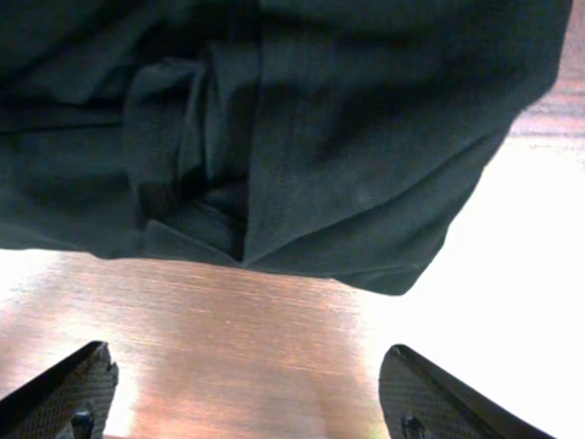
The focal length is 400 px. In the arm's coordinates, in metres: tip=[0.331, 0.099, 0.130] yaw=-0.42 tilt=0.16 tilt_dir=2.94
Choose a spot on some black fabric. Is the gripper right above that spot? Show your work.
Black fabric: pixel (262, 134)
Spot straight below the gripper: (277, 212)
Gap right in the image ≈ -0.008 m
Gap up in the image ≈ 0.033 m
Image right, in the arm's axes = (cos(yaw), sin(yaw)) = (cos(-0.42), sin(-0.42)) = (0.913, -0.408)
Image up, in the arm's axes = (-sin(yaw), cos(yaw)) = (0.408, 0.913)
Move = gap right × image right + gap up × image up = -0.008 × (0.913, -0.408) + 0.033 × (0.408, 0.913) = (0.006, 0.033) m
New position = tip + move = (0.331, 0.099) + (0.006, 0.033) = (0.337, 0.132) m
Length of the move = √(0.006² + 0.033²) = 0.034 m
Lined up (within 0.02 m)? 0.034 ≥ 0.02, so no
